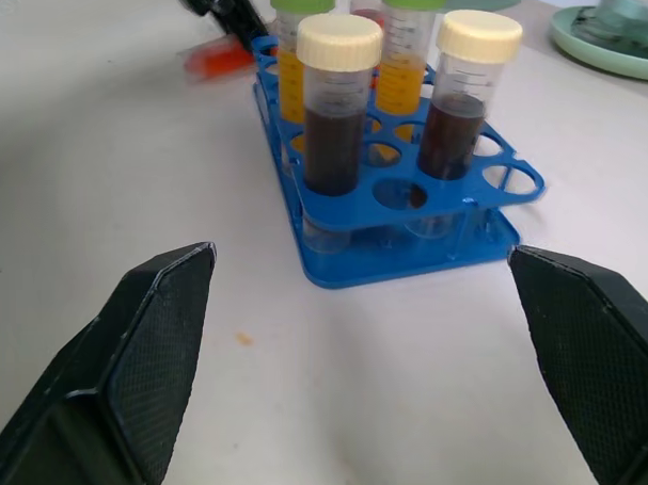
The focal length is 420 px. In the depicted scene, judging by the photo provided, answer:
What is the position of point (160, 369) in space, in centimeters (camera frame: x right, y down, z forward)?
(-2.7, 2.1, 6.9)

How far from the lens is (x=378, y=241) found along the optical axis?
0.232 meters

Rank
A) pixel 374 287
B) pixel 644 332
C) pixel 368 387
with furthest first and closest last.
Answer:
pixel 374 287 → pixel 368 387 → pixel 644 332

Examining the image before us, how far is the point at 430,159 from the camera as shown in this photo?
0.690 feet

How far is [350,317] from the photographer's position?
8.24 inches

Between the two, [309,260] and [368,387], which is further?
[309,260]

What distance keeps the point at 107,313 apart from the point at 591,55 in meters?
0.528

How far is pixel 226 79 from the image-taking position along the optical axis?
1.275 ft

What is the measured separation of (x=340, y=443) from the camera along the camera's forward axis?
0.165m

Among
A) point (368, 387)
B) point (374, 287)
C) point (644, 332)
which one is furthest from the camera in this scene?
point (374, 287)

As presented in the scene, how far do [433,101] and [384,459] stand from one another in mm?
157

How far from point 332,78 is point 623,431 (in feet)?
0.472

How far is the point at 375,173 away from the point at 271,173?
0.099 meters

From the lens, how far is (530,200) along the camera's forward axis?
0.693 ft

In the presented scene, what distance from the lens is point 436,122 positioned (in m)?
0.200

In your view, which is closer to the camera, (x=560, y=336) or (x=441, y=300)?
(x=560, y=336)

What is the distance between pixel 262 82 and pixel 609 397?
0.270 meters

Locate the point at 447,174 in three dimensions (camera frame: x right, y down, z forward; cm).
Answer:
(6.2, -3.4, 21.1)

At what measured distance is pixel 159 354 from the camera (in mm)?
69

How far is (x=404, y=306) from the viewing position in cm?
21.5

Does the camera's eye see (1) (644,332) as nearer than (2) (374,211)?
Yes

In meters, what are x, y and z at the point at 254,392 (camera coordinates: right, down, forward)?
(-0.029, 0.064, 0.179)

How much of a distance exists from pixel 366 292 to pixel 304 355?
0.161 ft
